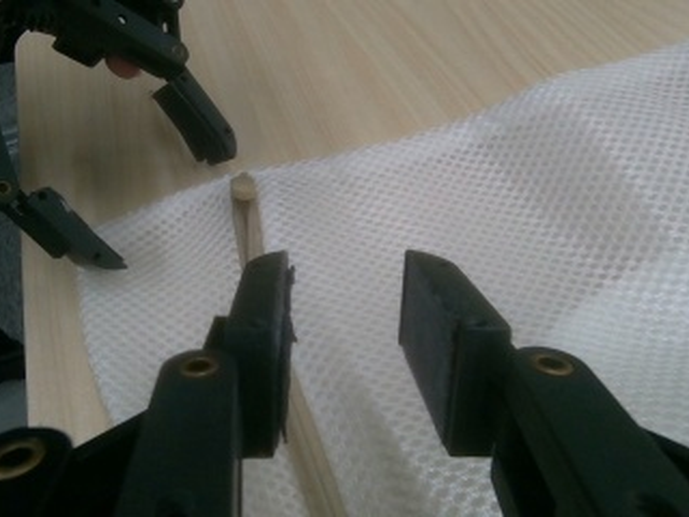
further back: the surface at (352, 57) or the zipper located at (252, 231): the surface at (352, 57)
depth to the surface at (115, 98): 24 centimeters
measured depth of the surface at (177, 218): 20 centimeters
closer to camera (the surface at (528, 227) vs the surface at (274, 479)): the surface at (274, 479)
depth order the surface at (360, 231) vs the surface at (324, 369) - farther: the surface at (360, 231)
